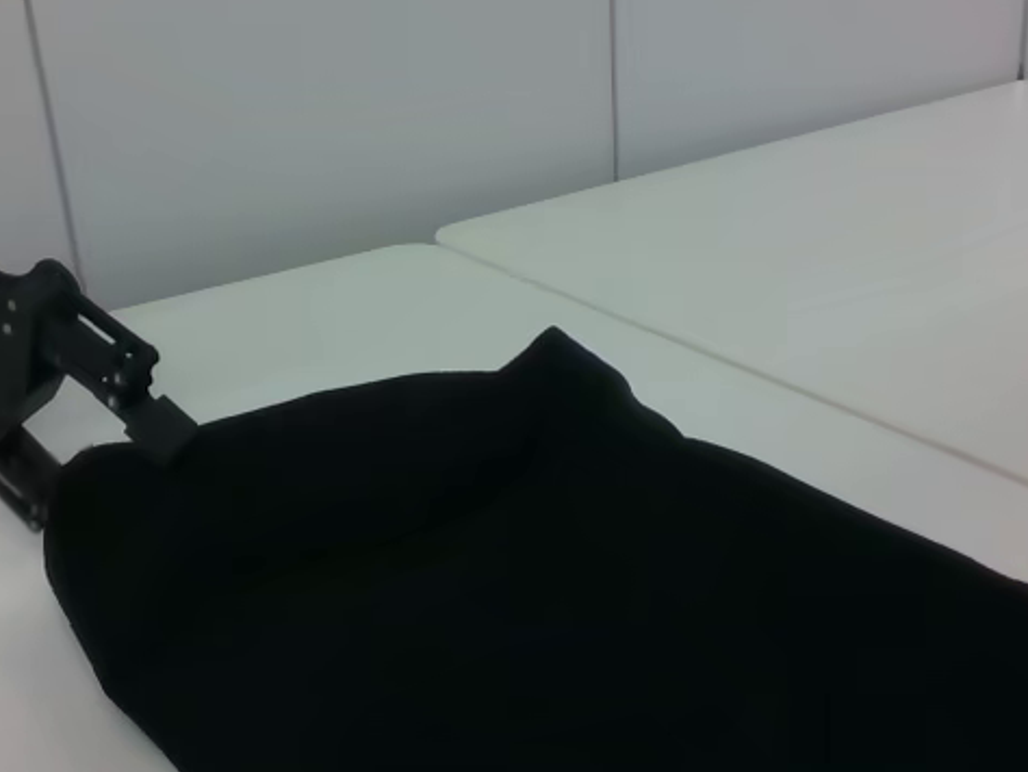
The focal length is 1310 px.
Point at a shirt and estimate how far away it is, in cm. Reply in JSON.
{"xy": [590, 614], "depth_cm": 41.3}
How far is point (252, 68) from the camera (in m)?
0.834
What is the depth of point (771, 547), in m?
0.443
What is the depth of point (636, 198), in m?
0.897
